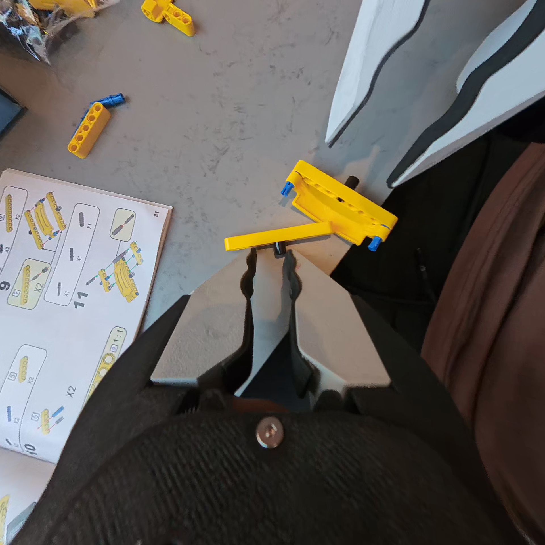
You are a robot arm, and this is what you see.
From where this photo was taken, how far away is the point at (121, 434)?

The estimated depth of the point at (121, 434) from the camera is 5.3 centimeters.

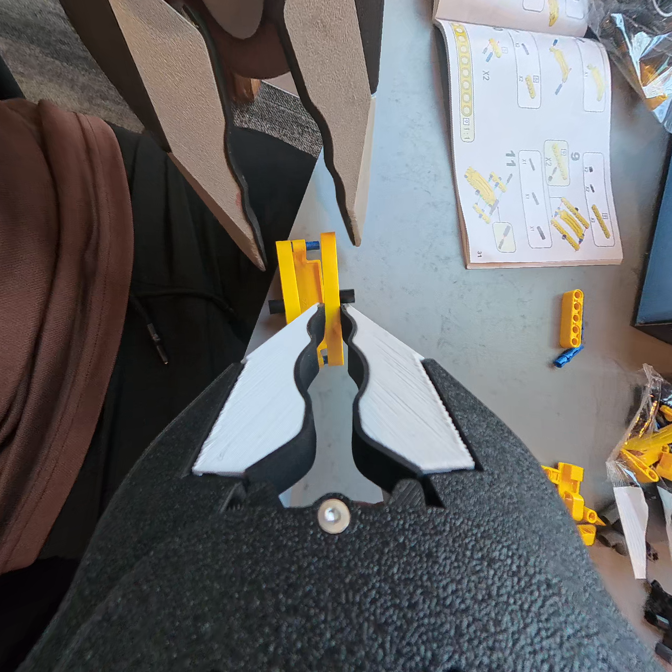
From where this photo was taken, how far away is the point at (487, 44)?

The estimated depth of the point at (487, 44) from the camera is 19.4 centimeters.

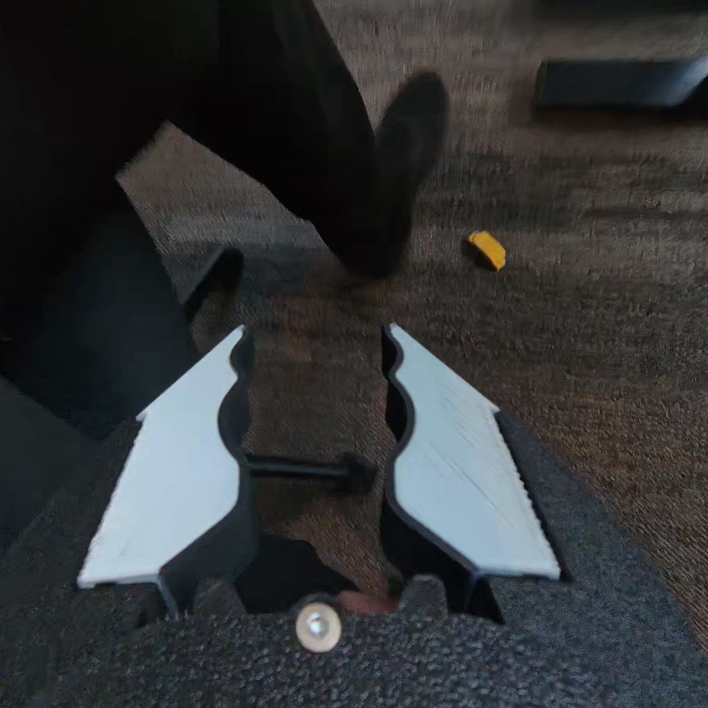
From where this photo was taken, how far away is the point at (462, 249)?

The estimated depth of the point at (462, 249) from the camera is 68.6 centimeters.

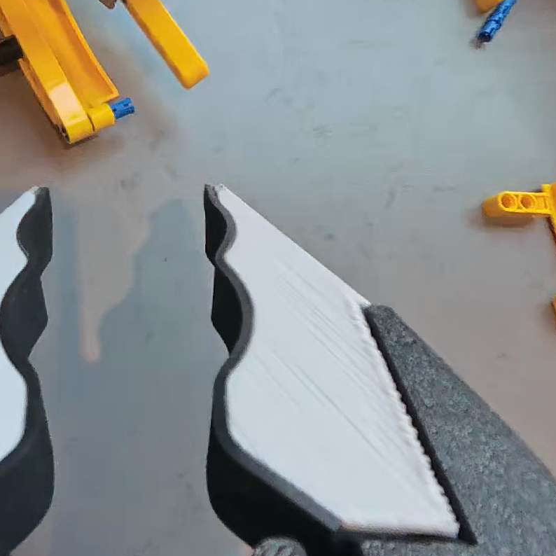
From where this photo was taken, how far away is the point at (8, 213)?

The estimated depth of the point at (8, 213) from the camera is 11.0 centimeters.

